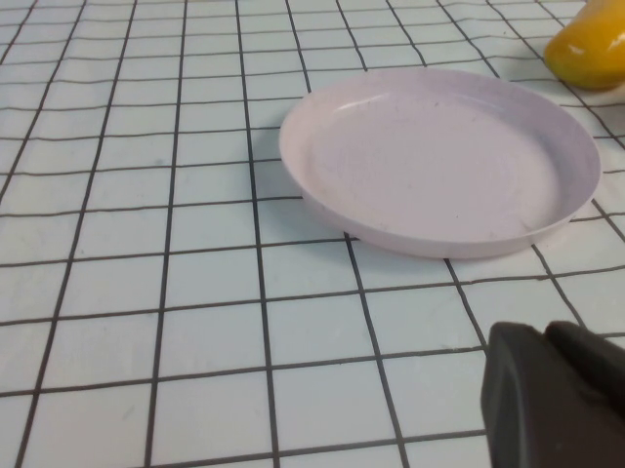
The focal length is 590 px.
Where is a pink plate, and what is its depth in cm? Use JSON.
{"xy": [439, 162], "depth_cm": 35.7}
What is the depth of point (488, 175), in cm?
34.6
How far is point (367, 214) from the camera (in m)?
0.32
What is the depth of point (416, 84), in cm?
40.7
